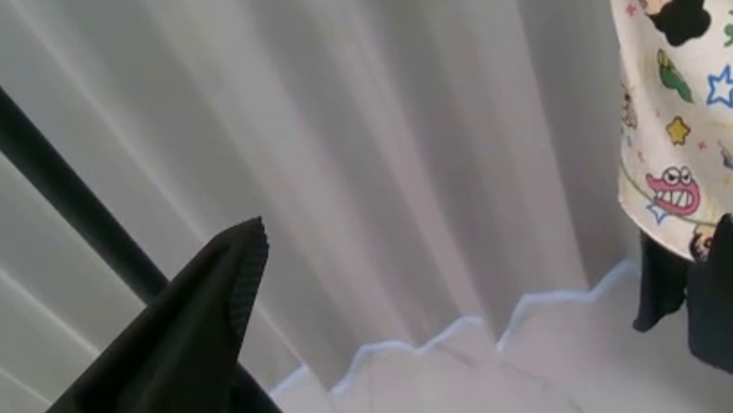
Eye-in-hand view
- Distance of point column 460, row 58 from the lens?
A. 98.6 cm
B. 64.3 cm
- A
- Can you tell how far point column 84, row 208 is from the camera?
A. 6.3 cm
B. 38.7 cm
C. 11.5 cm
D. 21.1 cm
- B
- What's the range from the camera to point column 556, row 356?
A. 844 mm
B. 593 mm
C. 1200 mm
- C
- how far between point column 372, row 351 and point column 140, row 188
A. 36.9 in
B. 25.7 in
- B
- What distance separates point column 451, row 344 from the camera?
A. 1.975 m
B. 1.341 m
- B
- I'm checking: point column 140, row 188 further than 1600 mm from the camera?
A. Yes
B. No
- B
